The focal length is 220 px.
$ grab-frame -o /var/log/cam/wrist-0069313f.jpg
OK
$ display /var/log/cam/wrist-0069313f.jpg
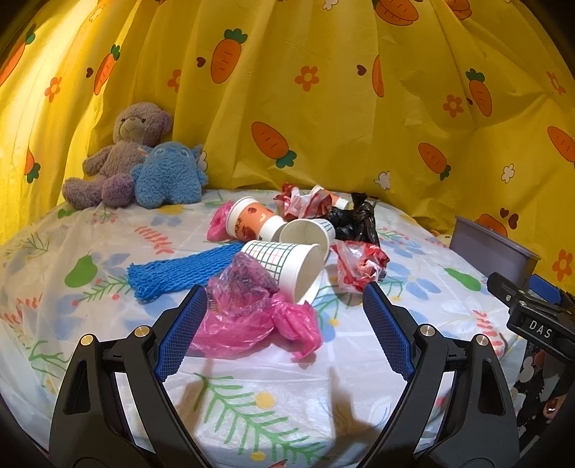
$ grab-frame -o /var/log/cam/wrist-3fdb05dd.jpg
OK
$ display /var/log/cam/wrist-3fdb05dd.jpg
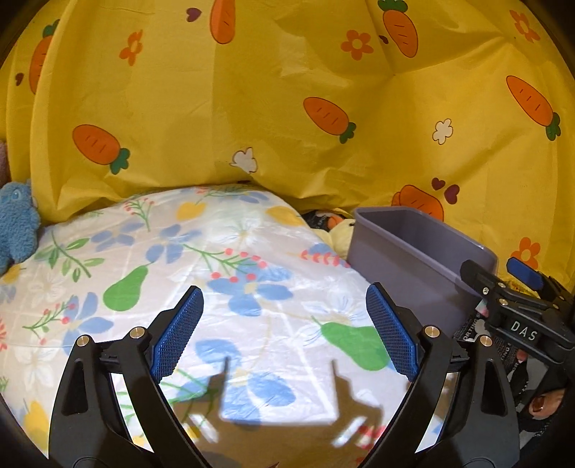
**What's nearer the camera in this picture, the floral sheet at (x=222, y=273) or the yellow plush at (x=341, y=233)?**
The floral sheet.

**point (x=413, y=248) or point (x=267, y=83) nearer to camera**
Point (x=413, y=248).

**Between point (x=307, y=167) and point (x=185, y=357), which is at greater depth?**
Point (x=307, y=167).

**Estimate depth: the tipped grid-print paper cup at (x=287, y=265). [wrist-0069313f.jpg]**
196 millimetres.

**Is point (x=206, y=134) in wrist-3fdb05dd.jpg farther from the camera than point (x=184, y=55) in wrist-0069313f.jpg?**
No.

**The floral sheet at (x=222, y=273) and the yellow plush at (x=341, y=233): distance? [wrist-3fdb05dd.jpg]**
282 millimetres.

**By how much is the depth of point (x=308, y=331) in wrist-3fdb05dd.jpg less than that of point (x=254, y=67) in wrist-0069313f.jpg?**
214 millimetres.

